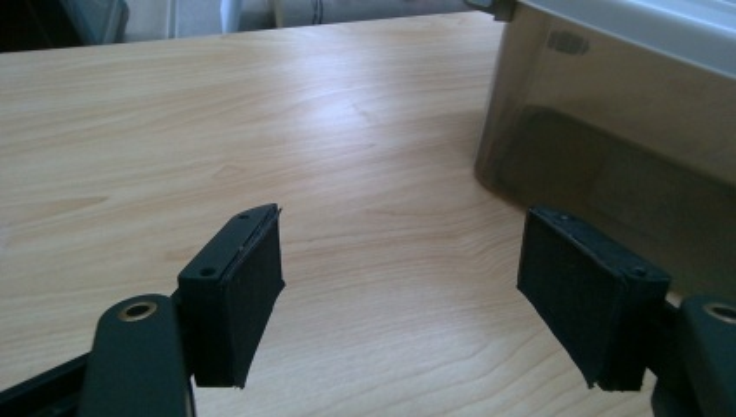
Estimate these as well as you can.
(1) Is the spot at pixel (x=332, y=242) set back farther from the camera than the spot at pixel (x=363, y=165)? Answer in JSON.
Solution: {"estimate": false}
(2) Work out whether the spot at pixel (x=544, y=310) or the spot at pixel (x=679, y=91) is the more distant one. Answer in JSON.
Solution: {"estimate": "spot at pixel (x=679, y=91)"}
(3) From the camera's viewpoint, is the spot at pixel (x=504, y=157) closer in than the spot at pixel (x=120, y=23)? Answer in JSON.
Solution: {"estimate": true}
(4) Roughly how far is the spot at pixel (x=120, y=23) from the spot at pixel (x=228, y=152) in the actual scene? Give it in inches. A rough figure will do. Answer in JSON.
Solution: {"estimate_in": 63}
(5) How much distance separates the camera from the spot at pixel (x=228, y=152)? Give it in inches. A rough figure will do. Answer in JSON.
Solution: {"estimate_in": 10}
